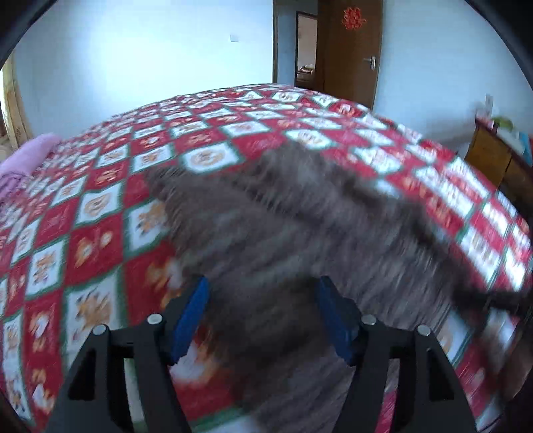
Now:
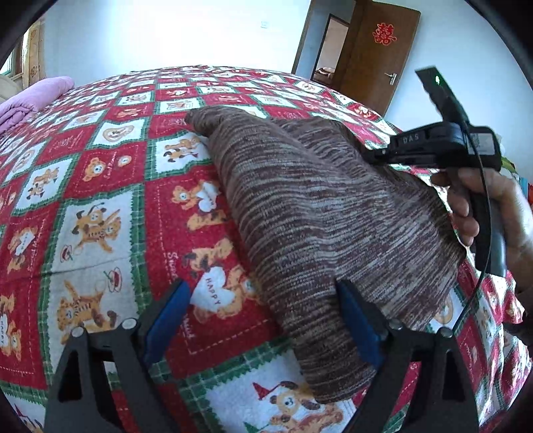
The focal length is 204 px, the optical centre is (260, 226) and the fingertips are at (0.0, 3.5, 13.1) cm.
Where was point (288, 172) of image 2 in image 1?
[226, 252]
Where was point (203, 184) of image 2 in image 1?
[169, 260]
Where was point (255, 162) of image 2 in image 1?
[191, 255]
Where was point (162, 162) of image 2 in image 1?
[136, 236]
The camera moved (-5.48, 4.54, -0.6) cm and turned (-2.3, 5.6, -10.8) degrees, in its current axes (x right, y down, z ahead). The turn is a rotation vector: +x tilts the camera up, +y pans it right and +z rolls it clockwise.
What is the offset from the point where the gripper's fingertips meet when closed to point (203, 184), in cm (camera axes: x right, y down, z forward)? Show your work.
In image 1: (169, 260)
Lens distortion: too large to triangulate
Depth by eye ≈ 18.1 cm
Right of the camera ≈ -5.3 cm
Down from the camera ≈ -3.9 cm
Offset = (right, down, depth) - fingertips = (-5.3, -3.9, 18.1) - (0.0, 3.5, 13.1) = (-5.3, -7.4, 5.0) cm
Between the fingers? no
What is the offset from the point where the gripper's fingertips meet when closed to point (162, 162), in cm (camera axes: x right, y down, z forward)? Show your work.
In image 1: (136, 236)
Lens distortion: too large to triangulate
Depth by eye ≈ 19.5 cm
Right of the camera ≈ -10.6 cm
Down from the camera ≈ -6.9 cm
Offset = (right, down, depth) - fingertips = (-10.6, -6.9, 19.5) - (0.0, 3.5, 13.1) = (-10.6, -10.4, 6.4) cm
Between the fingers? no
